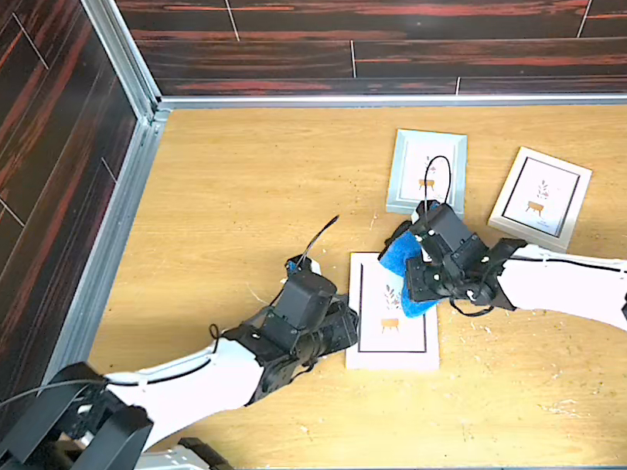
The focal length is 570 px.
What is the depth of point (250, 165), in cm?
113.2
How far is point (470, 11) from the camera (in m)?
1.075
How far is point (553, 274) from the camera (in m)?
0.599
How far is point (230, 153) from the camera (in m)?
1.156
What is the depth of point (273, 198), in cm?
107.9
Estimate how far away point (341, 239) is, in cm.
101.7
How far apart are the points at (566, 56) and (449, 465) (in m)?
0.796
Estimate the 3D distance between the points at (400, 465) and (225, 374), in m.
0.324
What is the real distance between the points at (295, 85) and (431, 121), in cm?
30.7
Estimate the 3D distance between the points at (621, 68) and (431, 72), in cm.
40.3
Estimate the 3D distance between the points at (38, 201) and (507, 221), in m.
0.776
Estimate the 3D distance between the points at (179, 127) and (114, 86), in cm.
15.0
